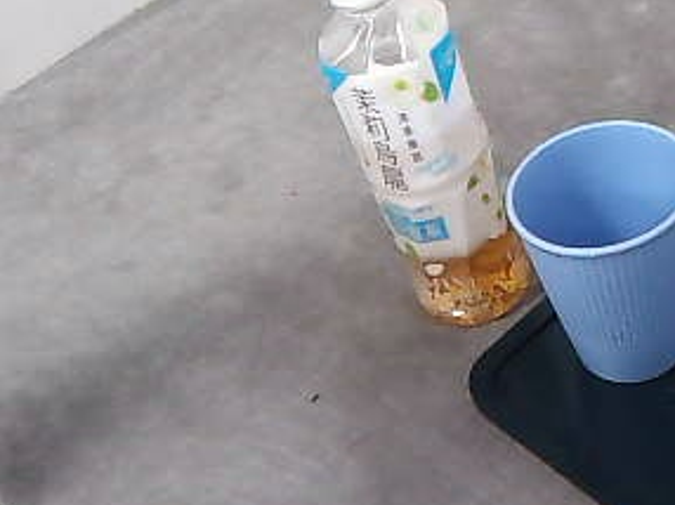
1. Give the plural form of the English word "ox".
The plural of "ox" is "oxen".
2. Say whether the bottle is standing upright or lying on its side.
The bottle is standing upright.
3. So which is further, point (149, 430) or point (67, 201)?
point (67, 201)
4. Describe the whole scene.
A clear plastic bottle with a white, blue and green label and some amber content showing at the bottom stands on a mottled grey surface. To its right, a blue ribbed cup sits on a dark tray or mat with a rounded corner. The upper left corner of the photo shows a plain pale area.
